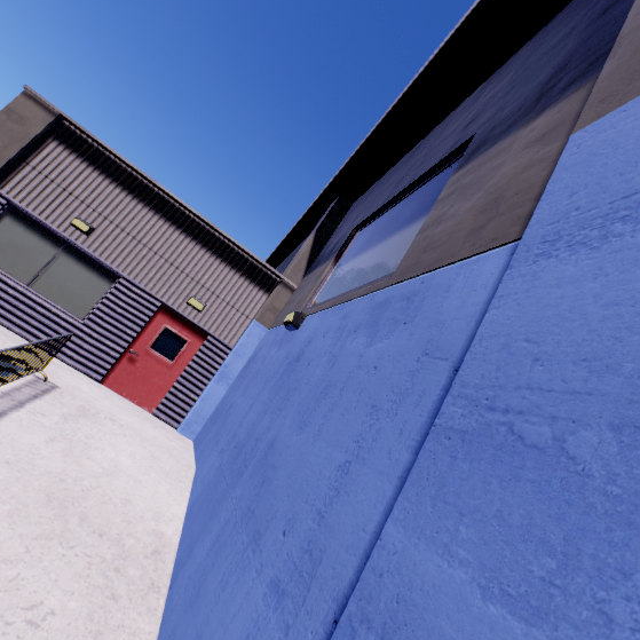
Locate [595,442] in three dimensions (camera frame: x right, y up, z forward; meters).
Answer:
(0.66, -0.29, 0.90)

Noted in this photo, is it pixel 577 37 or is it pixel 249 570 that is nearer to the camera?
pixel 249 570

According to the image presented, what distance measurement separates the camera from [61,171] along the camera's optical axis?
9.18 meters

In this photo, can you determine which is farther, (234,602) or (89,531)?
(89,531)

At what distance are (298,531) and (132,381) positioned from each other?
812 cm

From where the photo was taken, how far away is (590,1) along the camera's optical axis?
4504 mm

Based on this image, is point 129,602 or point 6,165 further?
point 6,165

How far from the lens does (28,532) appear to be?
148 inches

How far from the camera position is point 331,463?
2.93m

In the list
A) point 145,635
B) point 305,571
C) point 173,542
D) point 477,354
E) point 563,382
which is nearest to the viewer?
point 563,382

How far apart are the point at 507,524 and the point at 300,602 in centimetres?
183

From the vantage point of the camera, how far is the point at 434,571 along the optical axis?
3.43 ft

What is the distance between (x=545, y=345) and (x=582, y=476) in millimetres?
447

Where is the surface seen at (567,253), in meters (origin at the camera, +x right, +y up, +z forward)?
(0.92, 0.25, 1.38)

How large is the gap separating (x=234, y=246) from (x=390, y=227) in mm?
5565

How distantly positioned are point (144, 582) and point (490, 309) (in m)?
4.80

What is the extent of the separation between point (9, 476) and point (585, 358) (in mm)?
5630

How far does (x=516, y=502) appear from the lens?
3.19 ft

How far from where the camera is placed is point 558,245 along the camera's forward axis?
145 centimetres

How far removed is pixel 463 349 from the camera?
2412 mm

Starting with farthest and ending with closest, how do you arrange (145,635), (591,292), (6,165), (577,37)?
(6,165) → (577,37) → (145,635) → (591,292)

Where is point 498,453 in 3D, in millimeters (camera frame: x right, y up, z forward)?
(527, -394, 1105)

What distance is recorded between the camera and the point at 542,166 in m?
3.01
